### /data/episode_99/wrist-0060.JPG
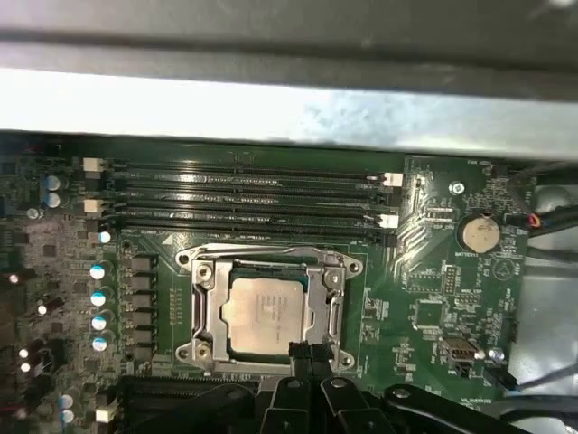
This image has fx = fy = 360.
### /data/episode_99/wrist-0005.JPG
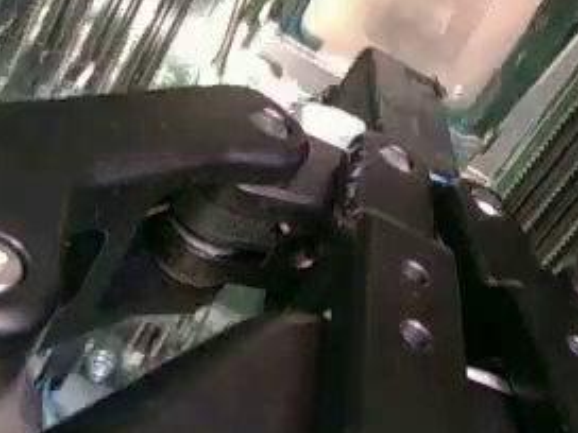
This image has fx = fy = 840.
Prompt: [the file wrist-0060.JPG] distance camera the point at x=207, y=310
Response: approx. 199 millimetres

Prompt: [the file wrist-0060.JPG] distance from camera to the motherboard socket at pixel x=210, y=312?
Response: approx. 199 millimetres

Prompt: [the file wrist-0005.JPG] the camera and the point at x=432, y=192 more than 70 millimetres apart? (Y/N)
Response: Y

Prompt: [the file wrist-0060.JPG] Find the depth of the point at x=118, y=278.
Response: approx. 202 millimetres

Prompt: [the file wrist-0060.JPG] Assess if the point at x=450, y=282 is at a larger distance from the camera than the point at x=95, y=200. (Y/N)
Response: Y

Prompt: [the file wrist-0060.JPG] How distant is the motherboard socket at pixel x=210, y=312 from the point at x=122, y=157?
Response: approx. 96 millimetres

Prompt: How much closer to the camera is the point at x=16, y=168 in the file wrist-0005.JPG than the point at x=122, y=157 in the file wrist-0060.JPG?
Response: 109 millimetres

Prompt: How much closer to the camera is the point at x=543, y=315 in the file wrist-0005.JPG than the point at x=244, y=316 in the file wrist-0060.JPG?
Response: 99 millimetres

